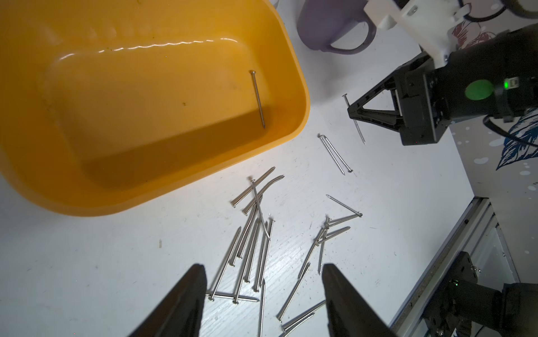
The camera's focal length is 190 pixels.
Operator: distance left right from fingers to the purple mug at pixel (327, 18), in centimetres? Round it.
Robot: right by 8
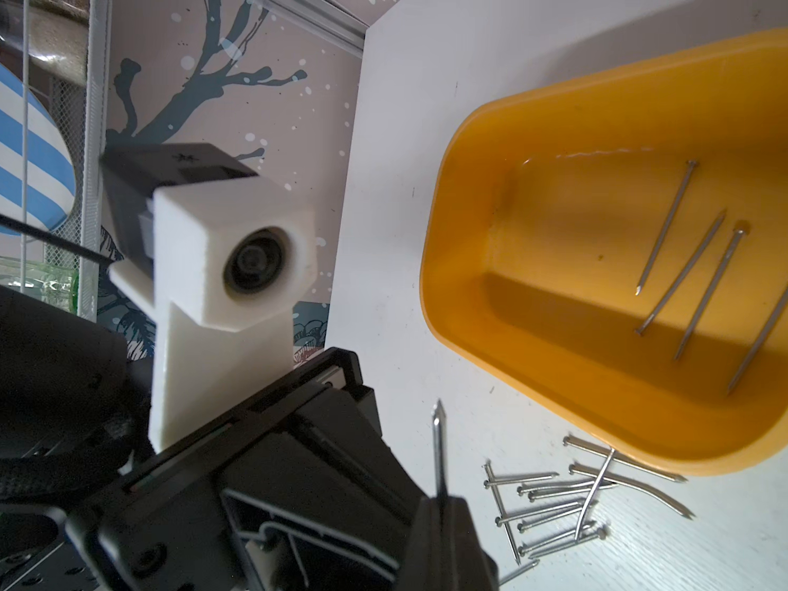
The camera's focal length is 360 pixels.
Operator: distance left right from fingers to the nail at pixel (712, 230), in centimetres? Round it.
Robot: right by 14
